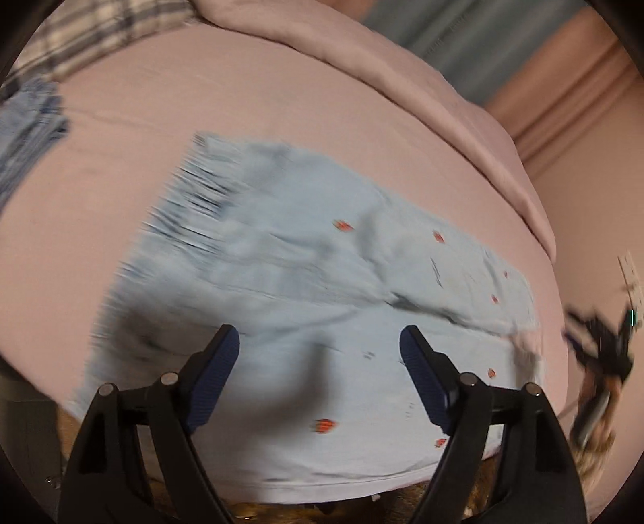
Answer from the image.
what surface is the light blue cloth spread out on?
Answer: It's spread out on a bed with pink bedding.
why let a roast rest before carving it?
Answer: Resting lets the juices settle so less runs out when you cut it.
Quick check: how far is the surface at (x=374, y=347) from the surface at (x=363, y=226), in meters? Use a full sentence.
Answer: From the surface at (x=374, y=347) to the surface at (x=363, y=226) it is 0.116 m.
Tell me the distance between the bed at pixel (x=281, y=105) and the surface at (x=273, y=380). I need it in meters. Use a full sentence.
Answer: Measured in 3D, the distance from the bed at pixel (x=281, y=105) to the surface at (x=273, y=380) is 0.310 m.
Say which is nearer to the lens: the surface at (x=195, y=265) or the bed at pixel (x=281, y=105). Use a full sentence.
Answer: For the surface at (x=195, y=265) versus the bed at pixel (x=281, y=105), closer to the camera is the surface at (x=195, y=265).
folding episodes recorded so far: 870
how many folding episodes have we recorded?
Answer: 870 episodes
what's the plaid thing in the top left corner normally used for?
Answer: resting your head on
For this photo, is the surface at (x=363, y=226) or the surface at (x=273, y=380) closer to the camera? Use a full sentence.
Answer: Checking the surface at (x=363, y=226) against the surface at (x=273, y=380), the one with less depth is the surface at (x=273, y=380).
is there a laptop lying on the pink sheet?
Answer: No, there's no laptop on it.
